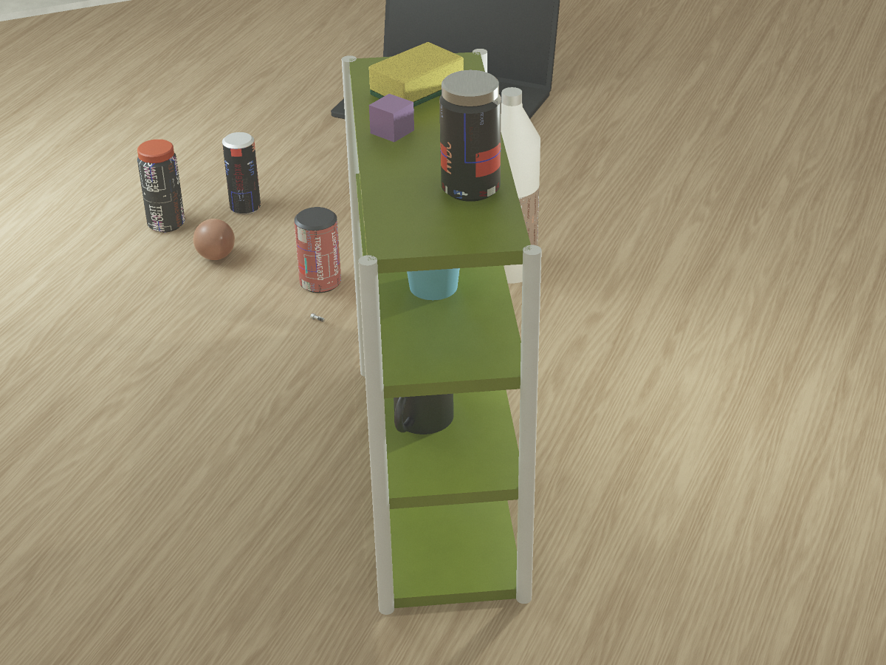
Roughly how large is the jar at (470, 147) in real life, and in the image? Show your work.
Actual size ~ 13.5 cm
Edges: (470, 70), (470, 201)
Apparent size = 201 - 70 = 131 px
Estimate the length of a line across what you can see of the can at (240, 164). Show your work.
Actual size ~ 14.1 cm
Edges: (237, 132), (246, 214)
Apparent size = sqrt((246 - 237)**2 + (214 - 132)**2) = 82 px
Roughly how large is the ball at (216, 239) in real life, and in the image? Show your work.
Actual size ~ 6.6 cm
Edges: (193, 239), (234, 239)
Apparent size = 234 - 193 = 41 px
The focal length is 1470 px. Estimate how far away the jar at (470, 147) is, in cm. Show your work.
Distance = focal length * actual size / apparent size = 1470 * 13.5 / 131 = 151.5 cm
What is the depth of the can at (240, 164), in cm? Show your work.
Distance = focal length * actual size / apparent size = 1470 * 14.1 / 82 = 252.8 cm
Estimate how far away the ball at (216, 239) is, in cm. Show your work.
Distance = focal length * actual size / apparent size = 1470 * 6.6 / 41 = 236.6 cm
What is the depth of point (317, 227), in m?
2.228
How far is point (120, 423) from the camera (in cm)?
204.3
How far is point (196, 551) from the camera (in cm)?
183.5
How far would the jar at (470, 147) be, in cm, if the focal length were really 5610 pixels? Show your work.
Distance = focal length * actual size / apparent size = 5610 * 13.5 / 131 = 578.1 cm
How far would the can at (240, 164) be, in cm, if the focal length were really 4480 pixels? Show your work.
Distance = focal length * actual size / apparent size = 4480 * 14.1 / 82 = 770.3 cm
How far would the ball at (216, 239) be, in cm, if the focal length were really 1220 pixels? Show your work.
Distance = focal length * actual size / apparent size = 1220 * 6.6 / 41 = 196.4 cm
